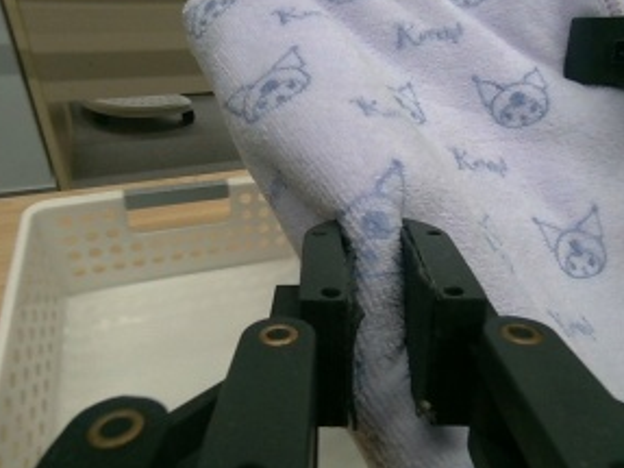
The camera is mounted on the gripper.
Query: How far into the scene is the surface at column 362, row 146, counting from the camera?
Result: 0.114m
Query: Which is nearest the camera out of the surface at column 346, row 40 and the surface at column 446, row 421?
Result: The surface at column 446, row 421
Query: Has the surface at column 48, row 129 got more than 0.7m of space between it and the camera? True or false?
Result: True
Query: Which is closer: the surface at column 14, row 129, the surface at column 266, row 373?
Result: The surface at column 266, row 373
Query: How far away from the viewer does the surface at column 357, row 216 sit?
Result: 0.106m
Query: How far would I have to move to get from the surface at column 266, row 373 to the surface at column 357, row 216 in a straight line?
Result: 0.051m
